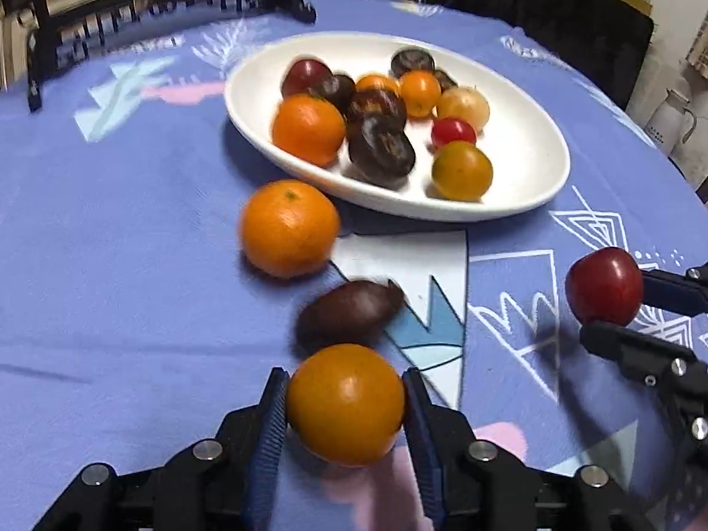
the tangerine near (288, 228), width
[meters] 0.04 m
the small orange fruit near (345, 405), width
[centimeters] 4 cm
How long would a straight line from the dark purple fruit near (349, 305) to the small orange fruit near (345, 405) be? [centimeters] 5 cm
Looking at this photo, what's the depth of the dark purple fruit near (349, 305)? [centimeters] 14 cm
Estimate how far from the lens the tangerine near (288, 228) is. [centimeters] 16 cm
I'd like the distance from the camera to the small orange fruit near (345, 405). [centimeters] 10 cm
